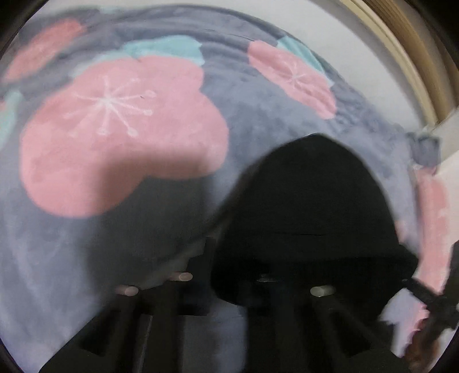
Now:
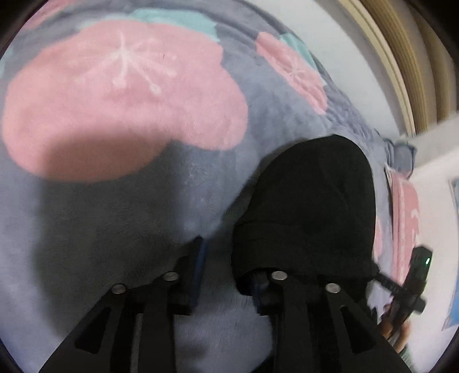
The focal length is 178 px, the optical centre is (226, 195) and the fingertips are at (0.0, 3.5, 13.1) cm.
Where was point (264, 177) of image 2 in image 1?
[245, 193]
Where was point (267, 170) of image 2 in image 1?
[248, 186]
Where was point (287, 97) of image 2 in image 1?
[278, 109]
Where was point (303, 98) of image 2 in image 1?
[304, 105]
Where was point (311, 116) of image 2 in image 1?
[311, 124]
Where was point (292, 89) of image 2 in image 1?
[288, 99]
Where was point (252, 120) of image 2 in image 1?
[233, 142]
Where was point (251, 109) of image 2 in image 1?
[232, 131]
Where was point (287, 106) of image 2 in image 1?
[278, 119]
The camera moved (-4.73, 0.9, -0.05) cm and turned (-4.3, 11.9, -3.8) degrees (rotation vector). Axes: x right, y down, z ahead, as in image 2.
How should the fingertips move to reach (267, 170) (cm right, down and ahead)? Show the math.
Match in image 1: (248, 186)
Lens distortion: small
Without the rotation = (248, 186) rotated by (4.3, -11.9, 3.8) degrees = (212, 173)
Shift in x = 212 - 267 = -55 px
Pixels from centre = 212 - 226 = -14 px
Depth = (focal length · move right - pixels from centre · move ahead) / shift = (178 · (-4.73) - (-14) · (-0.05)) / (-55) = (-841.94 - 0.7) / (-55) = -842.64 / (-55) = 15.3 cm
Right of the camera ≈ 3.7 cm
Down from the camera ≈ -2.2 cm
Offset = (right, down, depth) - fingertips = (3.7, -2.2, 15.3) - (0.0, 3.5, 13.1) = (3.7, -5.7, 2.2) cm
Between the fingers? no
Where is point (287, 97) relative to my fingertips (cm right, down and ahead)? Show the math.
Match in image 1: (278, 109)
Lens distortion: too large to triangulate
Estimated depth ≈ 20.9 cm
Right of the camera ≈ 8.5 cm
Down from the camera ≈ -13.5 cm
Offset = (right, down, depth) - fingertips = (8.5, -13.5, 20.9) - (0.0, 3.5, 13.1) = (8.5, -17.0, 7.8) cm
Between the fingers? no
